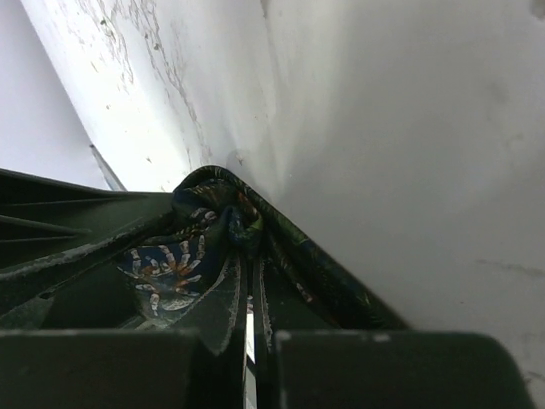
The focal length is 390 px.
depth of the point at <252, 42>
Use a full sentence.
The point at <252, 42> sits 0.092m from the camera.
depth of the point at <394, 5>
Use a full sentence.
The point at <394, 5> sits 0.056m from the camera.
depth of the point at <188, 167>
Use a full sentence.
The point at <188, 167> sits 0.195m from the camera.
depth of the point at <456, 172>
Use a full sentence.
The point at <456, 172> sits 0.062m from the camera.
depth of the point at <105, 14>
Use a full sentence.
The point at <105, 14> sits 0.187m from the camera.
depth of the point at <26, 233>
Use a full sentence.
The point at <26, 233> sits 0.127m from the camera.
